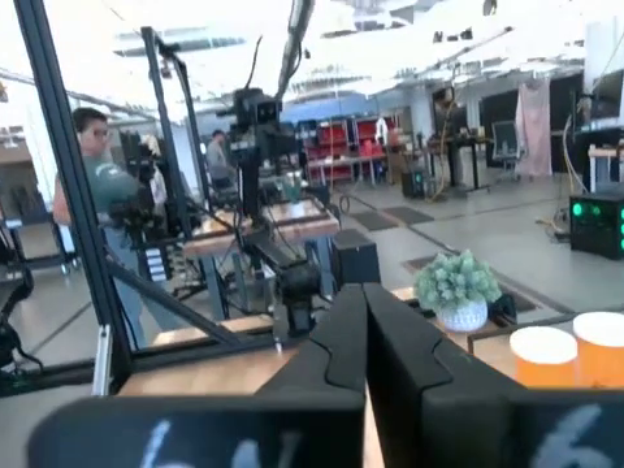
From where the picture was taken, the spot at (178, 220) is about 8.8 feet away.
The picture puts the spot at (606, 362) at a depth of 1.0 feet.
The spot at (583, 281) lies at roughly 9.5 feet from the camera.
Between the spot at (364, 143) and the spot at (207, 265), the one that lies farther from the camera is the spot at (364, 143).
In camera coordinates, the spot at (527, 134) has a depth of 17.5 feet.
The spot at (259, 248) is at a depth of 3.2 feet.
